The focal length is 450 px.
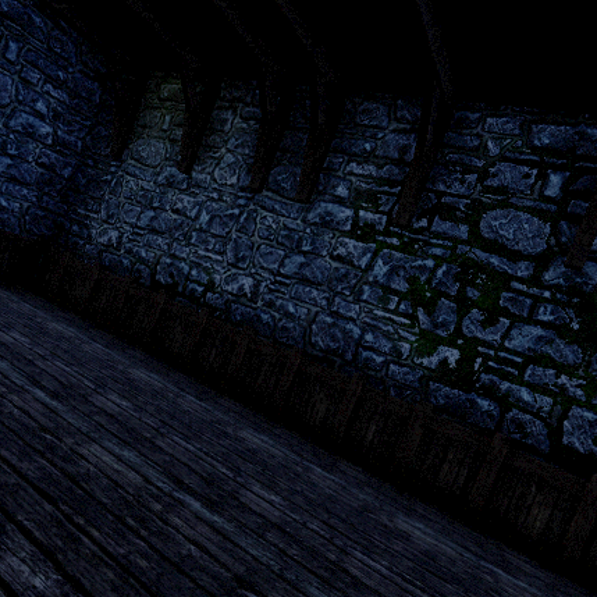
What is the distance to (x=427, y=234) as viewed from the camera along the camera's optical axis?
6.20 m

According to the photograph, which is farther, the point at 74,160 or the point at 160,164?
the point at 74,160

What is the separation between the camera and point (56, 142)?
9613 millimetres

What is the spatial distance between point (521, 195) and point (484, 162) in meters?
0.69

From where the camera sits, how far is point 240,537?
9.18 ft

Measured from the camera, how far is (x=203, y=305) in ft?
25.7

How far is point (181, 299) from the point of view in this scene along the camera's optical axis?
8100 millimetres

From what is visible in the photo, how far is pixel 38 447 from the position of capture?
3.08 m

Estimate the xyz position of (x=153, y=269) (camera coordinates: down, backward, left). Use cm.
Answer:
(-50, -858, 270)

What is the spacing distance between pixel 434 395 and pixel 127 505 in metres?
4.11

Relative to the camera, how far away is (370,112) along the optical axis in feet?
23.2

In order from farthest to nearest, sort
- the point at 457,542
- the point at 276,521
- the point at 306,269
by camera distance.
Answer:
the point at 306,269 → the point at 457,542 → the point at 276,521

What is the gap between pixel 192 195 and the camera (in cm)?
848

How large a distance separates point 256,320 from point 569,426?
15.1ft

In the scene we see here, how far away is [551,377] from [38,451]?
5209 millimetres

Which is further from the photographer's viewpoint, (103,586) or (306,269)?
(306,269)

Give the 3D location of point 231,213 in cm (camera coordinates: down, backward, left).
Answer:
(-142, -796, 113)

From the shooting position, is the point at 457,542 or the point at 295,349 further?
the point at 295,349

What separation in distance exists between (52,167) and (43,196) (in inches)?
24.2

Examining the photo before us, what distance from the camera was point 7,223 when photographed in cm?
922

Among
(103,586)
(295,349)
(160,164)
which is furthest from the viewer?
(160,164)

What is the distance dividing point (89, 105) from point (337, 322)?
7279 millimetres

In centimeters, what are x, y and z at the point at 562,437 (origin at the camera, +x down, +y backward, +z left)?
(161, -487, -306)
